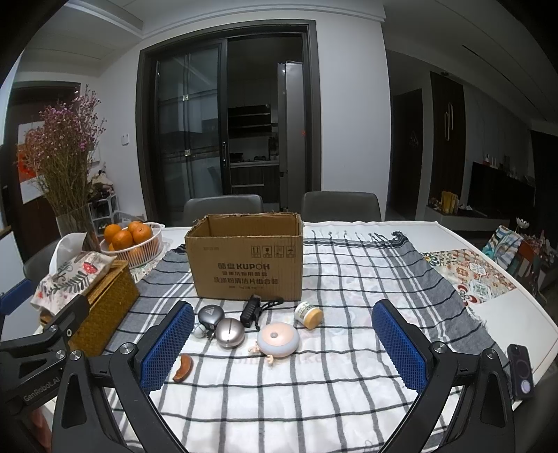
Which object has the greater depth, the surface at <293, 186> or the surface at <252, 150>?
Comparing the surface at <252, 150> and the surface at <293, 186>, the more distant object is the surface at <252, 150>.

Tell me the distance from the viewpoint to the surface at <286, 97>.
The camera depth at the surface at <286, 97> is 5.0 ft.

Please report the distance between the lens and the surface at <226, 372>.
From the viewpoint of this photo, the surface at <226, 372> is 0.9 ft away.

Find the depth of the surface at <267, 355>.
The distance from the camera to the surface at <267, 355> comes out to 1.0 ft.

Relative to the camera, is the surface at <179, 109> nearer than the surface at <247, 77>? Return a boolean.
True

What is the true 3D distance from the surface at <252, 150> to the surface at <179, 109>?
Going straight from the surface at <252, 150> to the surface at <179, 109> covers 7.4 ft.

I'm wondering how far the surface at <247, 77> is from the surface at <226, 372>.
The distance of the surface at <226, 372> from the surface at <247, 77> is about 12.9 ft.

